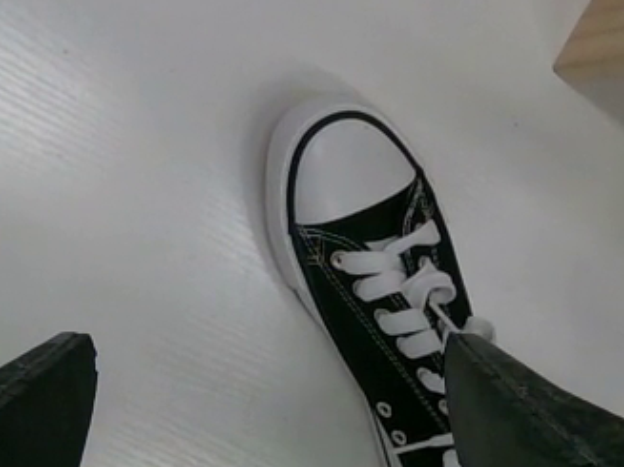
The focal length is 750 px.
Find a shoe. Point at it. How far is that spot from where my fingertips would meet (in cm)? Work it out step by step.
Where the fingertips would meet: pixel (268, 347), depth ≈ 14.9 cm
Shoe: pixel (361, 244), depth ≈ 35.5 cm
Ahead = object depth - fingertip depth = 35.5 - 14.9 = 20.6 cm
Right of the fingertips ≈ 3.6 cm
Down from the fingertips ≈ -2.6 cm
Total distance = √(ahead² + right² + down²) = √(20.6² + 3.6² + (-2.6)²) = 21.1 cm
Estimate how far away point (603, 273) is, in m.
0.463
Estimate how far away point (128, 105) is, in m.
0.354
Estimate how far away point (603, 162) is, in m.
0.453
